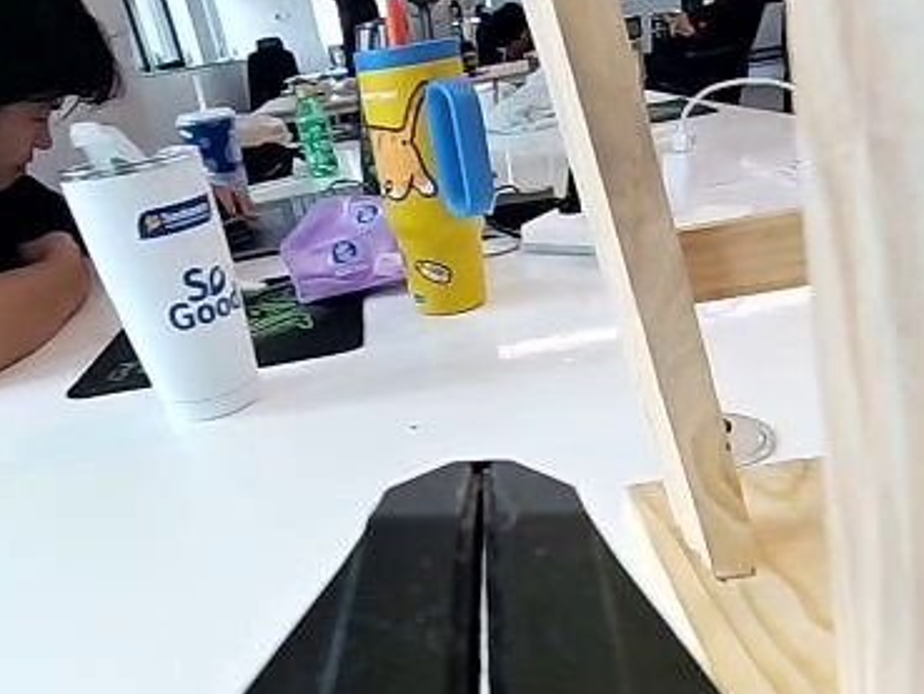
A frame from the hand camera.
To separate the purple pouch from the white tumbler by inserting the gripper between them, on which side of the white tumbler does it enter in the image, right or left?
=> Right
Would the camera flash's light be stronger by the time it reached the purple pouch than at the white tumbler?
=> No
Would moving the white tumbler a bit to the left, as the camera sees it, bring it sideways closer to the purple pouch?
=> No
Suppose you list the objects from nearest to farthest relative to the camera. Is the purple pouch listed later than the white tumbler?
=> Yes
